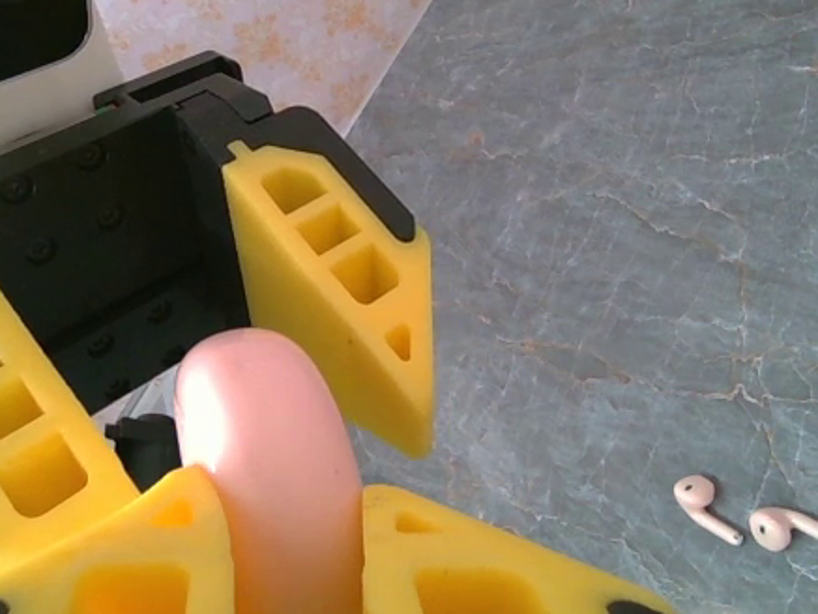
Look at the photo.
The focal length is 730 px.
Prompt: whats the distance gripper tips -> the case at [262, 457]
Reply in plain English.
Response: From the end effector fingertips to the case at [262, 457] it is 14 mm.

